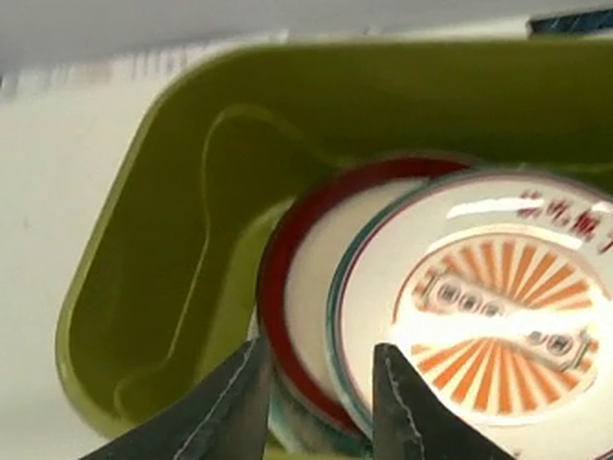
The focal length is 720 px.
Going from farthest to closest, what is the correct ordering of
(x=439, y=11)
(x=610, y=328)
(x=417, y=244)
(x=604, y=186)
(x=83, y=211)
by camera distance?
(x=439, y=11), (x=83, y=211), (x=604, y=186), (x=417, y=244), (x=610, y=328)

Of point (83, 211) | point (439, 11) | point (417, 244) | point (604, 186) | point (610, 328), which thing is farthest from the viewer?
point (439, 11)

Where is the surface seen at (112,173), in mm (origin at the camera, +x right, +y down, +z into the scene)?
(-178, -52, 682)

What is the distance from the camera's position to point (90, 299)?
39.8 cm

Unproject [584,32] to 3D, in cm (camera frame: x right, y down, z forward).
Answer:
(25.6, -18.2, 65.8)

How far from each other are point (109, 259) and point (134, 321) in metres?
0.05

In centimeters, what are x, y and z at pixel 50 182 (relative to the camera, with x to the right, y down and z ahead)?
(-24.0, -4.4, 69.4)

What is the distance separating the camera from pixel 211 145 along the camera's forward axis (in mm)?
509

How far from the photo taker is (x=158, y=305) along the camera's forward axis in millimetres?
465

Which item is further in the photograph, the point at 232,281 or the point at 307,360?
the point at 232,281

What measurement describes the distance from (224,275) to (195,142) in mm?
106

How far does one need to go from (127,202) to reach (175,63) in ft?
1.21

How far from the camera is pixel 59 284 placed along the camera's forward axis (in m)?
0.61

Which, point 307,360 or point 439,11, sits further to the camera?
point 439,11

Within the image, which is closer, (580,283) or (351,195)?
(580,283)

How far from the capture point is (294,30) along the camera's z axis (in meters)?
0.77

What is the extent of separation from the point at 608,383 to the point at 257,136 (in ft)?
0.96

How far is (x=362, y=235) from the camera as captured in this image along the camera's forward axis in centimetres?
44.1

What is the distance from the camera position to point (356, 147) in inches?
20.93

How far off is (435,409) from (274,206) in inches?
18.71

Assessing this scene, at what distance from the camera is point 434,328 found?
1.344 feet

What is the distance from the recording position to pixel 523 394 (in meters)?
0.38

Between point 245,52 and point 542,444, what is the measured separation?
0.30 m
